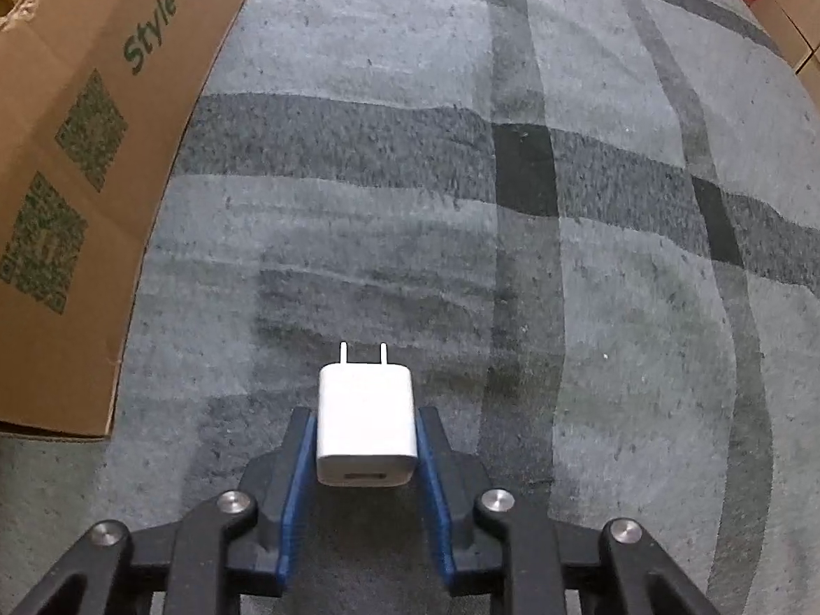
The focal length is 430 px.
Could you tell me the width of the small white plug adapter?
2.6 cm
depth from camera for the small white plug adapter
11.2 cm
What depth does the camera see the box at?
8.8 cm
